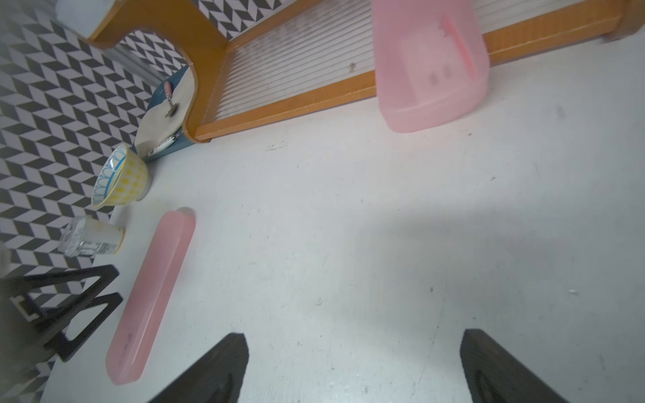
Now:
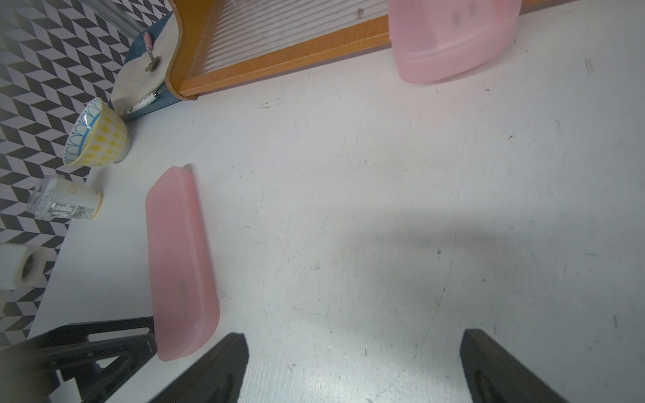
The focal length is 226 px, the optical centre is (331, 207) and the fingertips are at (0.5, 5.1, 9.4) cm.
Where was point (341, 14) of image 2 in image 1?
[335, 68]
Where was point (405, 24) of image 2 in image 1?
[391, 83]
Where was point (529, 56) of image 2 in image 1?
[507, 103]
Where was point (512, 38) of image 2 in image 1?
[489, 88]
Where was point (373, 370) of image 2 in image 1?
out of view
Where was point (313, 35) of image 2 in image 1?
[311, 86]
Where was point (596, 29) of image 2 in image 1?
[564, 78]
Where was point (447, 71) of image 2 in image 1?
[429, 123]
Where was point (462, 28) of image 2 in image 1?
[440, 88]
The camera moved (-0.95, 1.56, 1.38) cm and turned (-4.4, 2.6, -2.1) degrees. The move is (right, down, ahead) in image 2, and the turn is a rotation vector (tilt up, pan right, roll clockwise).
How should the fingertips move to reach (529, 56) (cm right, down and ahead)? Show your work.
Match in image 1: (507, 103)
Lens distortion: small
With the camera's turn undone = (507, 103) rotated by (4.4, -2.6, 2.1) degrees = (501, 92)
Parallax in y = 92 - 56 = 36 px
Pixels from centre = 92 - 207 = -115 px
Depth = (focal length * move down - pixels from centre * move ahead) / parallax = (226 * 1.56 - (-115) * 1.38) / 36 = (352.56 - (-158.7)) / 36 = 511.26 / 36 = 14.2 cm
Right of the camera ≈ 12.5 cm
Down from the camera ≈ -8.9 cm
From the fingertips = (right, down, depth) - fingertips = (12.5, -8.9, 14.2) - (0.5, 5.1, 9.4) = (12.0, -14.0, 4.8) cm
Between the fingers? no
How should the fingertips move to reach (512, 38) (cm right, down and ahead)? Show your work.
Match in image 1: (489, 88)
Lens distortion: small
With the camera's turn undone = (489, 88) rotated by (4.4, -2.6, 2.1) degrees = (485, 75)
Parallax in y = 75 - 38 = 37 px
Pixels from centre = 75 - 207 = -132 px
Depth = (focal length * move down - pixels from centre * move ahead) / parallax = (226 * 1.56 - (-132) * 1.38) / 37 = (352.56 - (-182.16)) / 37 = 534.72 / 37 = 14.5 cm
Right of the camera ≈ 11.6 cm
Down from the camera ≈ -10.2 cm
From the fingertips = (right, down, depth) - fingertips = (11.6, -10.2, 14.5) - (0.5, 5.1, 9.4) = (11.1, -15.3, 5.1) cm
Between the fingers? no
